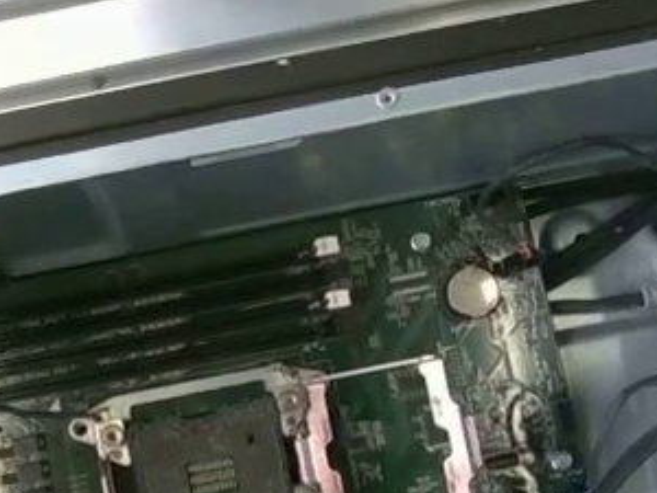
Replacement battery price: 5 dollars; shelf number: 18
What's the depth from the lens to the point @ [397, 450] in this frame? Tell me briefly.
Depth: 34.0 centimetres.

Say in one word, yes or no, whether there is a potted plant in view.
No

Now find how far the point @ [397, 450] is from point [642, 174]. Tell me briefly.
Just about 15.5 centimetres.

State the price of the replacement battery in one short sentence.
The replacement battery costs 5 dollars.

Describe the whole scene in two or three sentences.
A green circuit board sits inside a metal case, with long dark slots on the left and a processor socket at the bottom. A round silver battery is on the right side of the board, and black cables run along the right edge. A metal wall and rail of the case stretch across the top.

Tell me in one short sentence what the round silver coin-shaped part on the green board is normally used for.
It is a battery normally used to keep the board's clock and settings powered.

